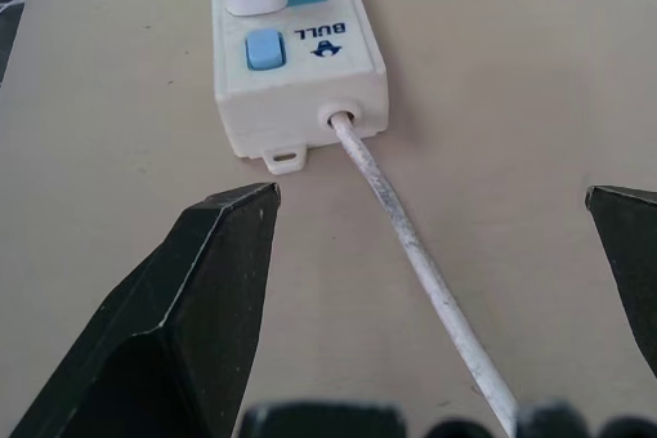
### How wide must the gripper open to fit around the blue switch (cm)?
1.3cm.

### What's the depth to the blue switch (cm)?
17.3cm.

